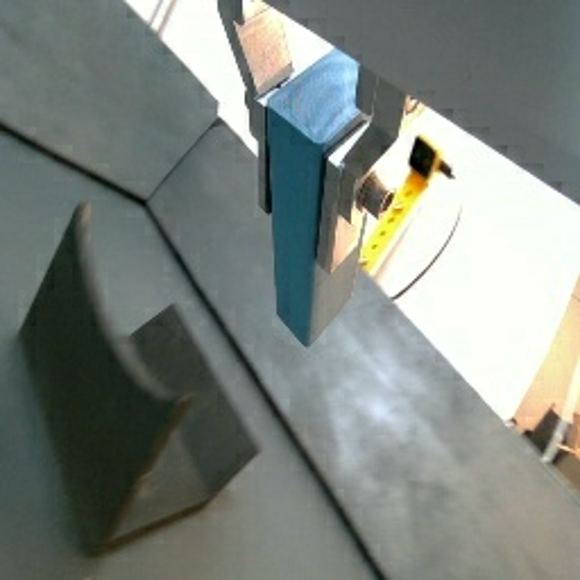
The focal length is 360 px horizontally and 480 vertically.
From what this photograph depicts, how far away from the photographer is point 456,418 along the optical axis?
1.272 feet

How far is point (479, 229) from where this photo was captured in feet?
1.673

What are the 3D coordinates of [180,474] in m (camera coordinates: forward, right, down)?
(0.219, -0.064, 0.085)

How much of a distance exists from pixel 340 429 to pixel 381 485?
5.6 cm

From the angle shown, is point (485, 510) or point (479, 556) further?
point (485, 510)

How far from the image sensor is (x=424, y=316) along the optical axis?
1.715 feet

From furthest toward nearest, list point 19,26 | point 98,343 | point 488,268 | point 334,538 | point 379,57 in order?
point 488,268 → point 19,26 → point 334,538 → point 98,343 → point 379,57

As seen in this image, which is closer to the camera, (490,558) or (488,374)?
(490,558)

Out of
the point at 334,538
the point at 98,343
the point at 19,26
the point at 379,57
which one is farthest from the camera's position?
the point at 19,26

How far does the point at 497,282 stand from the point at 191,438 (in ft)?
1.335

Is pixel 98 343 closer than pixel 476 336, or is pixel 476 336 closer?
pixel 98 343

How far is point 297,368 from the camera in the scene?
1.311 feet

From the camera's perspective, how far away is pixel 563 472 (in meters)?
3.472

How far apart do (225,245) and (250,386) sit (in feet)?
0.549

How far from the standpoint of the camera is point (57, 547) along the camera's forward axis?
0.153 meters

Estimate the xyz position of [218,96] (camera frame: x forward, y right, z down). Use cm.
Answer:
(81.7, -14.9, -34.1)

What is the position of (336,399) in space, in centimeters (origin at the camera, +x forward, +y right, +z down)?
(38.4, 5.8, 8.7)

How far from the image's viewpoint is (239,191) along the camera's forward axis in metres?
0.553

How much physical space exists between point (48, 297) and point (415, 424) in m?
0.344

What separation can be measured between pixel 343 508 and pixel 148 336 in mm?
211

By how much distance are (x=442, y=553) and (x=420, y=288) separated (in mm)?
300

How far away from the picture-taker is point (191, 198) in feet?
1.760

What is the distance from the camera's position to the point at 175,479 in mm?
214
